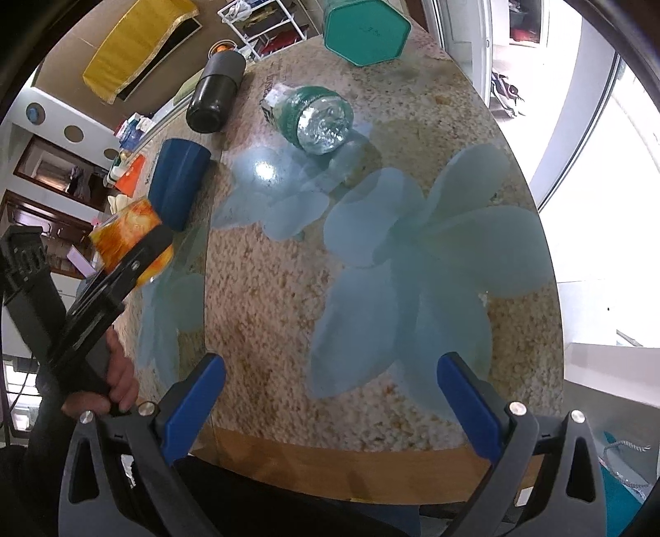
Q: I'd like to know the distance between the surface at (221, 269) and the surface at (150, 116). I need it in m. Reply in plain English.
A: Estimated: 2.453 m.
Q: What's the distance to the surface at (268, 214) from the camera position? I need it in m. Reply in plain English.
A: Roughly 0.236 m.
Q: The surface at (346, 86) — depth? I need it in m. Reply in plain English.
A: Looks like 0.235 m.
